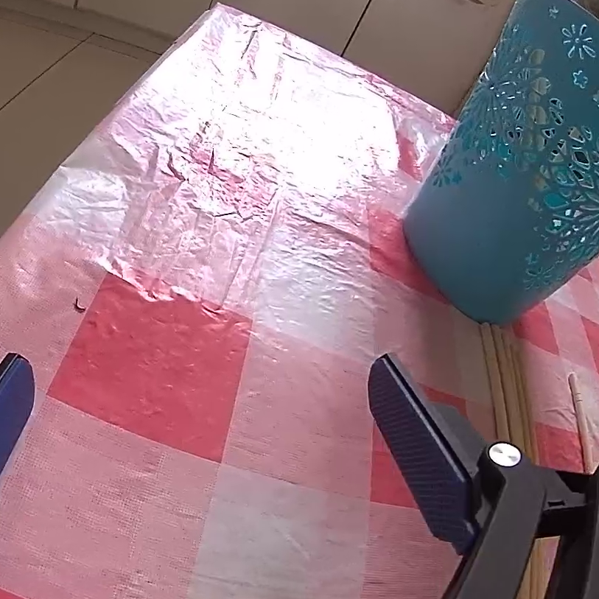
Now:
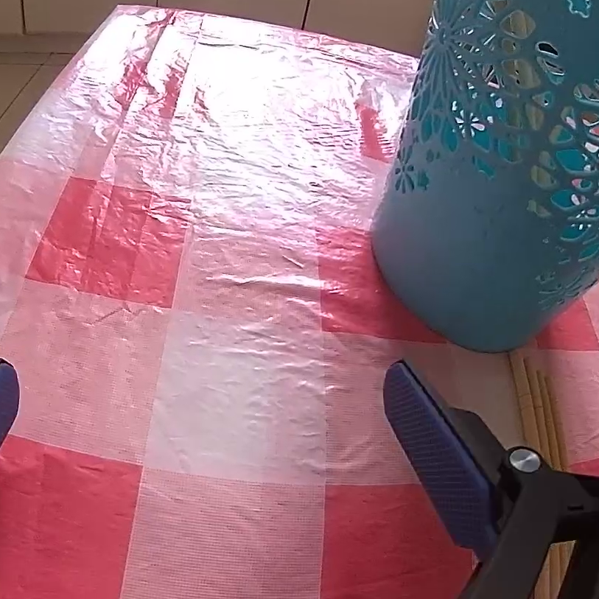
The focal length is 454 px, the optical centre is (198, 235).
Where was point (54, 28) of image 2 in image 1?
[104, 10]
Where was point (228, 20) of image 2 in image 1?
[301, 40]
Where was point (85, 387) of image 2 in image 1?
[212, 255]
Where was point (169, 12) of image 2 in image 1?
[259, 21]
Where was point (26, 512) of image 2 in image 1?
[161, 336]
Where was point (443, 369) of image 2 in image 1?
[449, 319]
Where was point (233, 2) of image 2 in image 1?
hidden
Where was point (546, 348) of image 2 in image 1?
[519, 335]
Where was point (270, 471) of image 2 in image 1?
[340, 344]
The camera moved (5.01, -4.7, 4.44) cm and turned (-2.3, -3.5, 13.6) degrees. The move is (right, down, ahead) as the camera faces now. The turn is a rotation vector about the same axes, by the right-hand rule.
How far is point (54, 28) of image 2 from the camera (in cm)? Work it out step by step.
Match in image 1: (104, 10)
Lens distortion: too large to triangulate
Depth ~ 109.5 cm
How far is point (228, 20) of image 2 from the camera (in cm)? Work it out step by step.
Match in image 1: (301, 40)
Lens distortion: too large to triangulate
Depth ~ 33.4 cm
